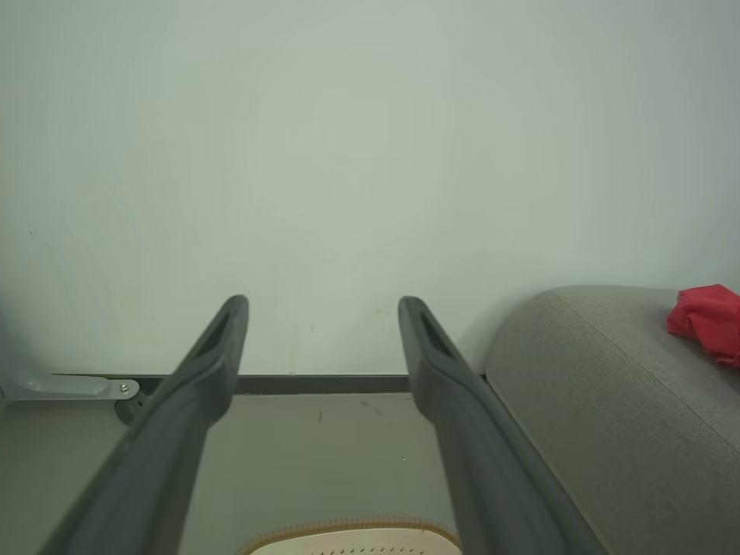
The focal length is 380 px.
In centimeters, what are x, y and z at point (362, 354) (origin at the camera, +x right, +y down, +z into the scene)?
(-1.5, 16.1, 77.0)

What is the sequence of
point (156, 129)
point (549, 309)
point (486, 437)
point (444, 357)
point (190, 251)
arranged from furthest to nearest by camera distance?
point (549, 309) > point (190, 251) > point (156, 129) > point (444, 357) > point (486, 437)

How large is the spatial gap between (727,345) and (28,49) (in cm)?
94.9

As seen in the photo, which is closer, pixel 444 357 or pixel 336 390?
pixel 444 357

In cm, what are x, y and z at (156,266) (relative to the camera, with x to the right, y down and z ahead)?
(-34.0, -1.8, 55.9)

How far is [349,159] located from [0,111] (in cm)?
45.9

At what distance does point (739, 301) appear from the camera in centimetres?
53.8

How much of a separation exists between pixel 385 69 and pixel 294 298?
0.381 meters

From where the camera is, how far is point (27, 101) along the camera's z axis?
410mm

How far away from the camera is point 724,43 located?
61.9 cm

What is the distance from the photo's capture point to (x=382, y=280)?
68.8cm

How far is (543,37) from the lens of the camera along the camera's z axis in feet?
1.808

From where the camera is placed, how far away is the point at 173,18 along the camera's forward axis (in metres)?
0.422

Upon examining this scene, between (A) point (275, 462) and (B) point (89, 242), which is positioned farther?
(A) point (275, 462)

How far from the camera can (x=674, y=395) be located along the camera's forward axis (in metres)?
0.505

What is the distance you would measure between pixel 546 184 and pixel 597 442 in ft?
1.355

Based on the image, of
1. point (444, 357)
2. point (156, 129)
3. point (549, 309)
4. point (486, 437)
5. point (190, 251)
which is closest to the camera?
point (486, 437)

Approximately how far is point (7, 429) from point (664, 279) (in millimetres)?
1317

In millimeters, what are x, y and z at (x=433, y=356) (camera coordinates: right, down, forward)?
(18, 23, 109)

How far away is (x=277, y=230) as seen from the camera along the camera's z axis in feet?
1.926

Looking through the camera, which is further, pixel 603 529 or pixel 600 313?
pixel 600 313

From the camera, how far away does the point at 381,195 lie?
1.987 ft

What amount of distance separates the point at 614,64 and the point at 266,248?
1.958 ft
